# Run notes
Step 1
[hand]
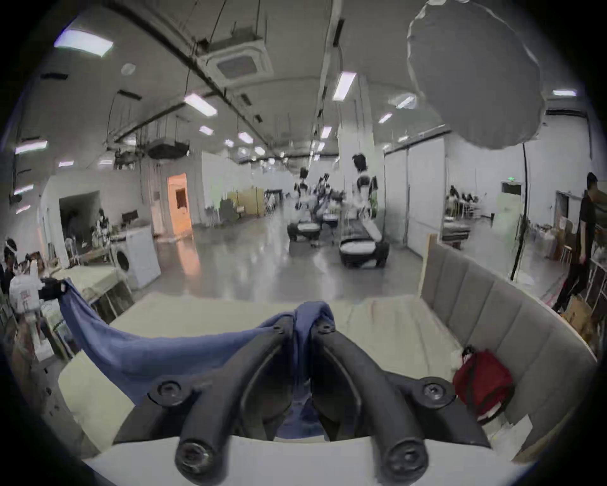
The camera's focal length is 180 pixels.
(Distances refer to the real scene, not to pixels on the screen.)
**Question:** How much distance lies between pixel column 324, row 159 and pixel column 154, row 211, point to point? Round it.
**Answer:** 7.7 m

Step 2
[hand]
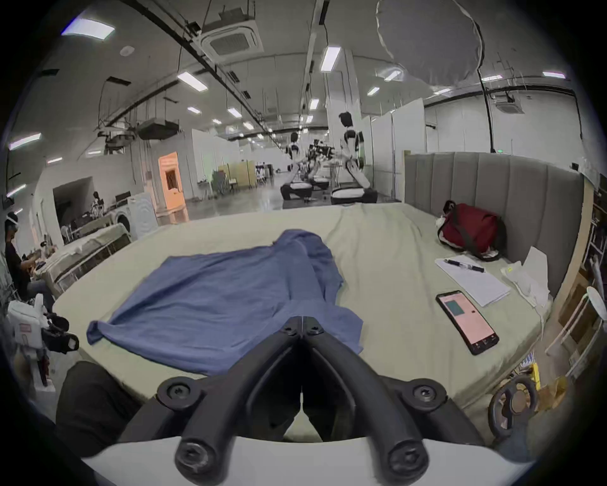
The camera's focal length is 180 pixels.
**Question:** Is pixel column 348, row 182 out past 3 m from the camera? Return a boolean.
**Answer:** True

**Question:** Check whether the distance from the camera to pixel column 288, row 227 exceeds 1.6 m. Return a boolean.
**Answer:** False

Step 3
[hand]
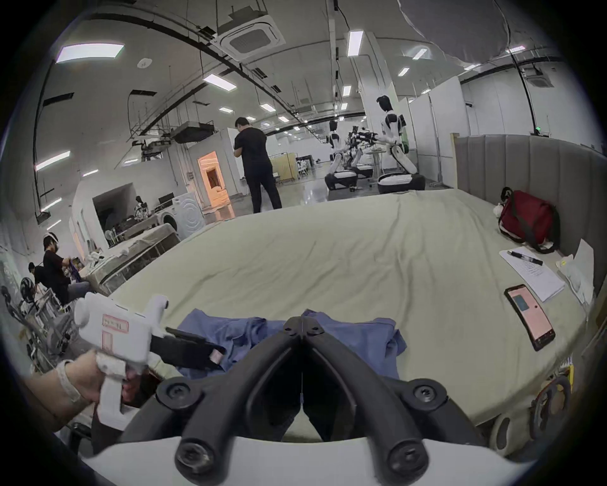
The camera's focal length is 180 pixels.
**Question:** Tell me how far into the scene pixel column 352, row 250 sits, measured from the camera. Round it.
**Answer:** 0.5 m

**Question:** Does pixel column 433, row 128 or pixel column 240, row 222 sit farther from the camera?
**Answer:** Pixel column 433, row 128

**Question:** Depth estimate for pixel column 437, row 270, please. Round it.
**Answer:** 0.3 m

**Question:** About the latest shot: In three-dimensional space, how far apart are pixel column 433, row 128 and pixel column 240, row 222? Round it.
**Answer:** 3.5 m

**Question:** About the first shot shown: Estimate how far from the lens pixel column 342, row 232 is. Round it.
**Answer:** 4.3 m

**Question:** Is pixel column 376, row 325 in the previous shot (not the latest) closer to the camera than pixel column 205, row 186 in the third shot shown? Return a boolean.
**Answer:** True

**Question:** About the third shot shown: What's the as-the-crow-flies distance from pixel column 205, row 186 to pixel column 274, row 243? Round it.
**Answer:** 7.9 m

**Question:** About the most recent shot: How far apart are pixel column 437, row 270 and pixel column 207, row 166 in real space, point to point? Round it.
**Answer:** 8.6 m

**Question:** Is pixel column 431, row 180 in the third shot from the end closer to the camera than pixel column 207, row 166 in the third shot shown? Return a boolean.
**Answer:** True

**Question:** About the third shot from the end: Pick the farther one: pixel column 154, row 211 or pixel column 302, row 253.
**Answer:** Pixel column 154, row 211

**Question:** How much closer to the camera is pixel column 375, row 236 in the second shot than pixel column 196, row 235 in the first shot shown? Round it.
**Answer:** 4.8 m

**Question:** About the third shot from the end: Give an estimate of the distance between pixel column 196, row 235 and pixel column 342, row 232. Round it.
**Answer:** 4.7 m

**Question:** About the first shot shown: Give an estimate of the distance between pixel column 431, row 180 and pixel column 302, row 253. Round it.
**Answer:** 2.5 m

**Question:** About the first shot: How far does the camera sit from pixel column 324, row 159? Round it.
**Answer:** 7.3 m

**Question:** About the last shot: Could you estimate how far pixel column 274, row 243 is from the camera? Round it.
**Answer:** 0.7 m

